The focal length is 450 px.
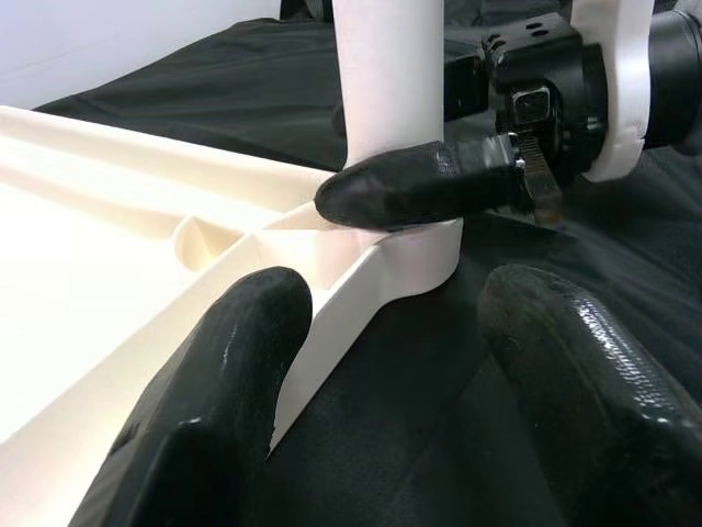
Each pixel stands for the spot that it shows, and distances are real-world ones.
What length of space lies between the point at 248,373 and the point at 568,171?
0.467 ft

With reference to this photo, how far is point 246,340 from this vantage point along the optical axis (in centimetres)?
7.0

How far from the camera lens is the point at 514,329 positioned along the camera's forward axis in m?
0.08

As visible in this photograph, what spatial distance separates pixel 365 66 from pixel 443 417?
0.377 ft

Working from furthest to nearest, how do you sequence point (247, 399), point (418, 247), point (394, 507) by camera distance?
point (418, 247) → point (394, 507) → point (247, 399)

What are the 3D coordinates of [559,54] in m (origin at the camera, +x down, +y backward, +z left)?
(-0.068, -0.146, -0.067)

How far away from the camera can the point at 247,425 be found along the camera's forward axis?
6.4cm

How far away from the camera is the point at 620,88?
142 millimetres

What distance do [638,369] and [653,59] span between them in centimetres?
12.8

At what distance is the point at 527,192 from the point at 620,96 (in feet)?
0.14

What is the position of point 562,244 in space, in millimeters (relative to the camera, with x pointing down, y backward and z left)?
(-8, -195, -90)

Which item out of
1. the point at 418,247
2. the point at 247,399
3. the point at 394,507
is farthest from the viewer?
the point at 418,247

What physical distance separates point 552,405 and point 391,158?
96mm

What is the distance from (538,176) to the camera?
14.1cm

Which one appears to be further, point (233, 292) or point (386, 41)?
point (386, 41)

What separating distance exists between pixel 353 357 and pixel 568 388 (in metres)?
0.11

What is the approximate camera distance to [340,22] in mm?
140

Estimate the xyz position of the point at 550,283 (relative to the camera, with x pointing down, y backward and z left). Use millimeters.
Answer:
(4, -80, -35)

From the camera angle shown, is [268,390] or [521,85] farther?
[521,85]

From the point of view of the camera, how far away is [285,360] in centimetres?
8.4

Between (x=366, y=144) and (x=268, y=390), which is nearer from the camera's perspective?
(x=268, y=390)

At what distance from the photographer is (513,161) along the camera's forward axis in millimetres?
141

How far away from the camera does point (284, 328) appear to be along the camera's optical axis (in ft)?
0.28
